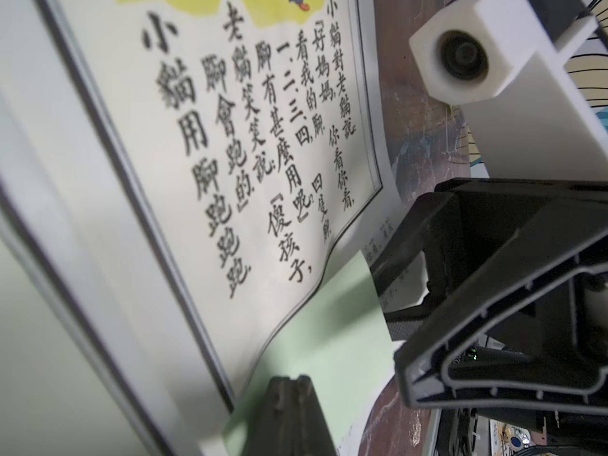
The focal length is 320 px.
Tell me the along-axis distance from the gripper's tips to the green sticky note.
20mm

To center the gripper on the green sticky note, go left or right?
right

